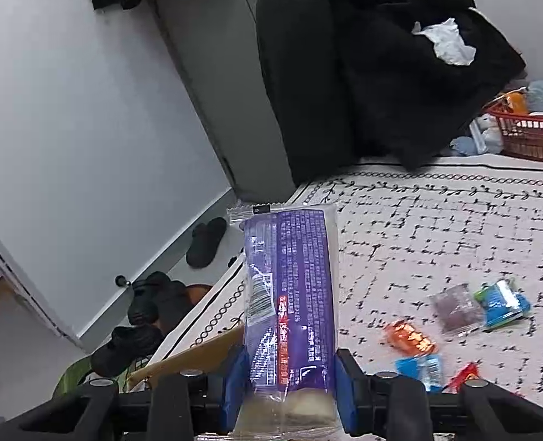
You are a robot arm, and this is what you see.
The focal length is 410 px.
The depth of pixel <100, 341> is 51.6 inches.
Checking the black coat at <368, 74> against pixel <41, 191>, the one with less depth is the black coat at <368, 74>.
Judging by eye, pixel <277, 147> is 57.8 inches from the camera.
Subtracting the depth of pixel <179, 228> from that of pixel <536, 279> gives -48.1 inches.
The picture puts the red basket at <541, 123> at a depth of 19.4 inches.
